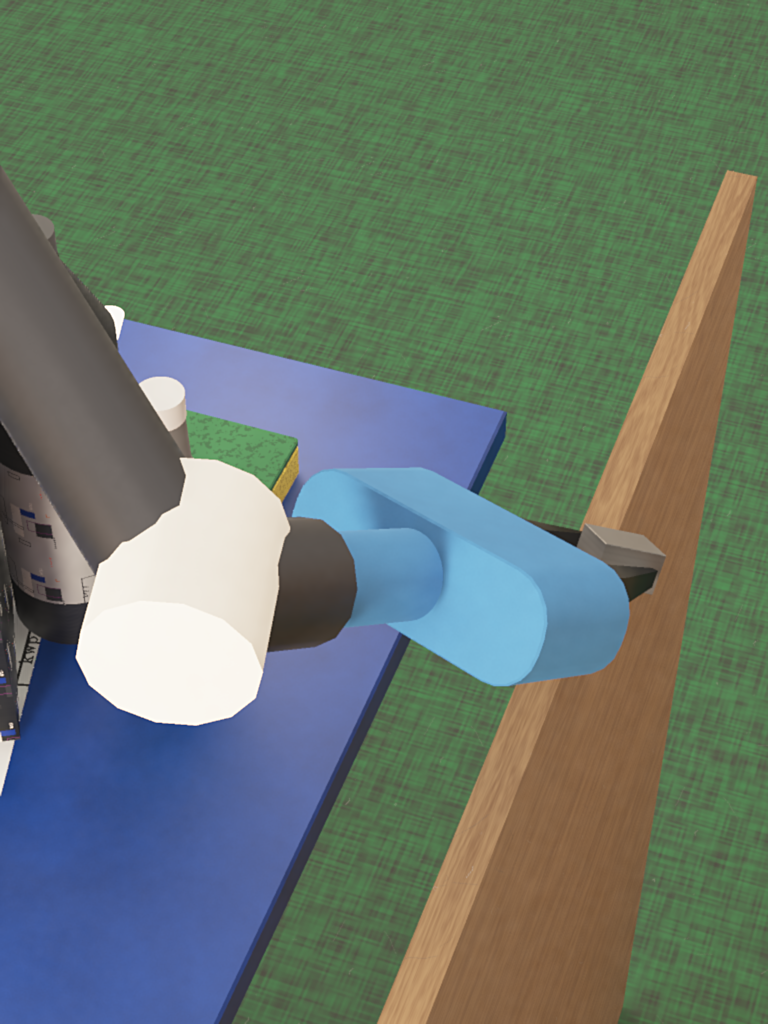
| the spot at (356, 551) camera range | 2.8 feet |
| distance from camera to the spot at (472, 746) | 7.5 feet |
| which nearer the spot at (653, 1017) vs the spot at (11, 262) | the spot at (11, 262) |
